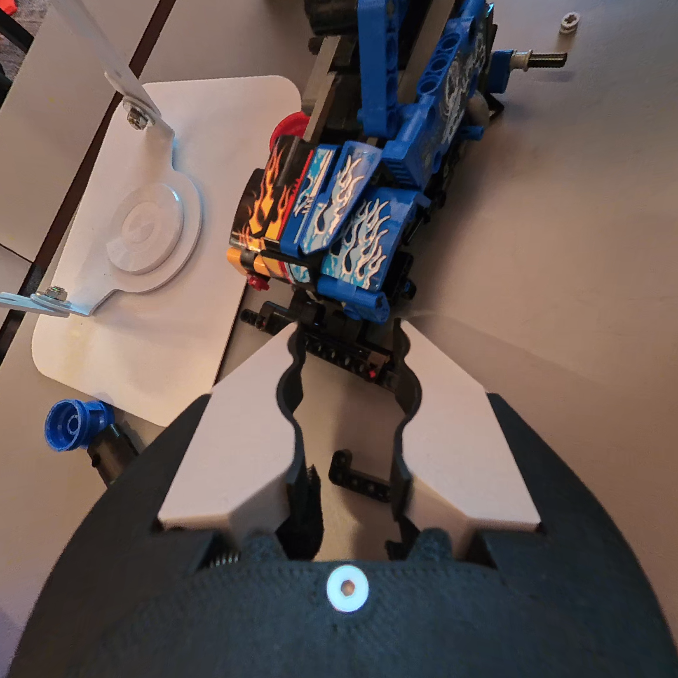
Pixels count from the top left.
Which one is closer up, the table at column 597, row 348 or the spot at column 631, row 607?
the spot at column 631, row 607

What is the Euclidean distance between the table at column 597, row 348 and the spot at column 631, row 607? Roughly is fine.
11 centimeters

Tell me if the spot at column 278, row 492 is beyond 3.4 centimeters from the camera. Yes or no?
yes

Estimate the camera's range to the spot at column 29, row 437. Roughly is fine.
24 centimeters

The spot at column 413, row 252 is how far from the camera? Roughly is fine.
17 centimeters

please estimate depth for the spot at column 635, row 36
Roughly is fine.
15 centimeters

